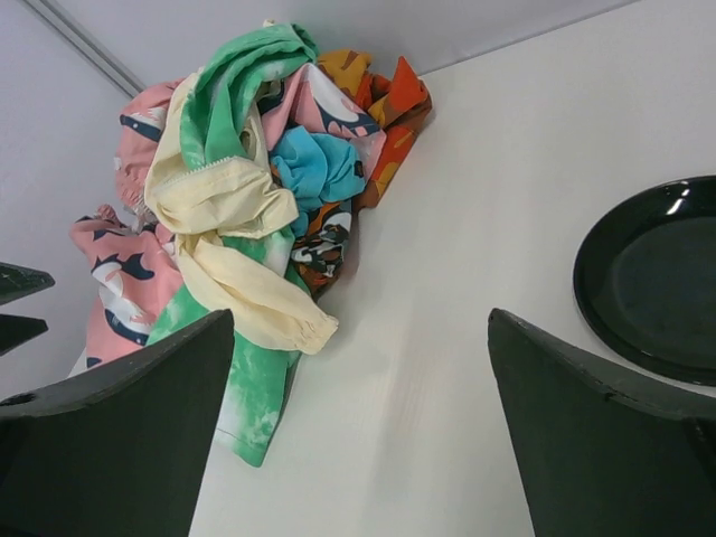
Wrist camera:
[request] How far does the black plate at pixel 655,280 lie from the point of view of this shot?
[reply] 285 mm
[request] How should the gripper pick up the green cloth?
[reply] Pinch a loose fold of it and lift slowly so the other fabrics aren't dragged along.
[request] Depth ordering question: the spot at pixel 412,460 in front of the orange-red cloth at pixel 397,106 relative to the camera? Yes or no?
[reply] yes
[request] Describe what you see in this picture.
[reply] A pile of colourful cloths lies on a white surface beside a shiny black plate, with dark gripper fingers in the foreground.
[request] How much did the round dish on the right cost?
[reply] Can't tell from the photo.
